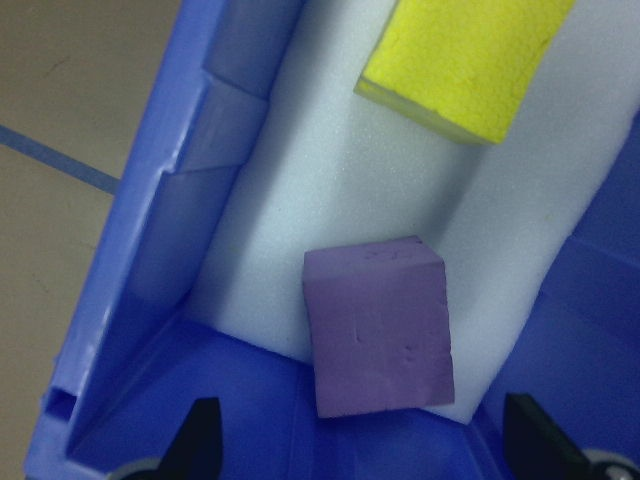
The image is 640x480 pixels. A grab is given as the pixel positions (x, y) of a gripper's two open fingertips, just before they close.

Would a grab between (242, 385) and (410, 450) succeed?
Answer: No

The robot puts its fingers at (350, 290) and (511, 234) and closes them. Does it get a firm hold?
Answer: No

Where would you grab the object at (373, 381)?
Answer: [[289, 326], [458, 306]]

